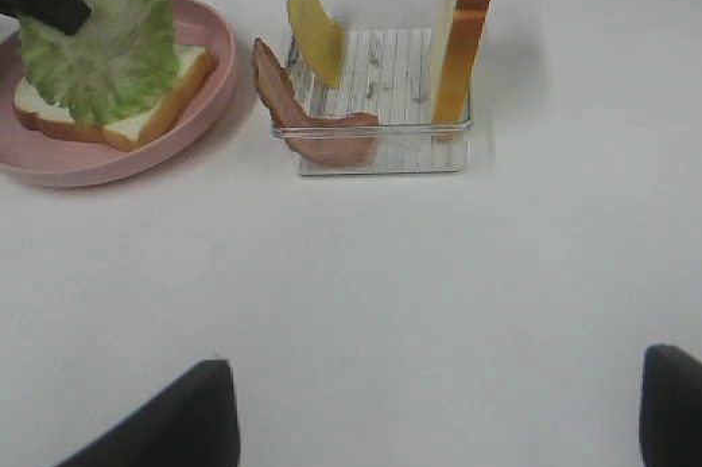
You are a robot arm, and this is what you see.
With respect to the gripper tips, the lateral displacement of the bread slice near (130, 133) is 0.205 meters to the left.
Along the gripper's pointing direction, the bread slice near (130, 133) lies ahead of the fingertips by 0.374 meters.
